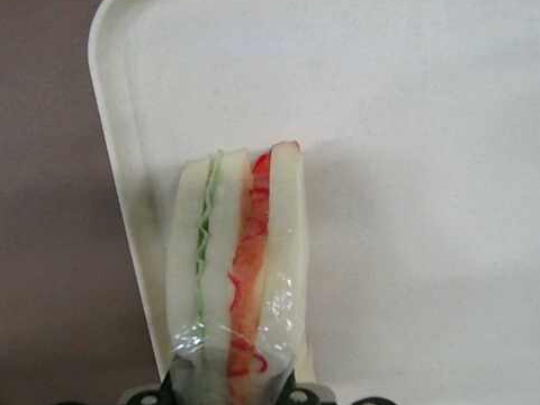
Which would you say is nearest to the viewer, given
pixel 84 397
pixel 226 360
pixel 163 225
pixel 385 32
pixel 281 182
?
pixel 226 360

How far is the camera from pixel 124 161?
0.648 feet

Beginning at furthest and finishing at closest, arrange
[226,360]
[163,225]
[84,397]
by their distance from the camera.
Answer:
1. [84,397]
2. [163,225]
3. [226,360]

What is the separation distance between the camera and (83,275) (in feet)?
0.721

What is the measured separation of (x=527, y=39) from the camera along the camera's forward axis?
0.175m

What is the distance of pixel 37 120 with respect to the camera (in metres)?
0.206

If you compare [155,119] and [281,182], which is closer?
[281,182]

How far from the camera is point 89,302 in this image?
0.222m

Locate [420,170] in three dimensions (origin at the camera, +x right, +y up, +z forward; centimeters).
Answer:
(6.6, 1.4, 18.9)

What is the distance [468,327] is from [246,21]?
170 millimetres

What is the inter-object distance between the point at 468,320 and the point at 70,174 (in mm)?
200

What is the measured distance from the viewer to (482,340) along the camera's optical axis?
20.0 centimetres

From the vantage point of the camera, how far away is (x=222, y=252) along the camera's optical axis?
14.1 cm

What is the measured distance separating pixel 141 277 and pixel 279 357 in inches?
4.07

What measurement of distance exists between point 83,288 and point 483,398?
0.678 ft

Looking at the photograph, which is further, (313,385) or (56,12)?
(56,12)

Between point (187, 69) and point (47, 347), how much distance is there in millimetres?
161

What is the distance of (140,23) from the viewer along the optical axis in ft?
0.622

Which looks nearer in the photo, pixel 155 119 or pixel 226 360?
pixel 226 360

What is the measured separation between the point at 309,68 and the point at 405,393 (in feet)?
0.530

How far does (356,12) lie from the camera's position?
0.180 m

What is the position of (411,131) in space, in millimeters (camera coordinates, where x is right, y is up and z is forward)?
(61, 31, 186)

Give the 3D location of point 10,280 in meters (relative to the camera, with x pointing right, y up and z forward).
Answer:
(-0.132, -0.040, 0.225)
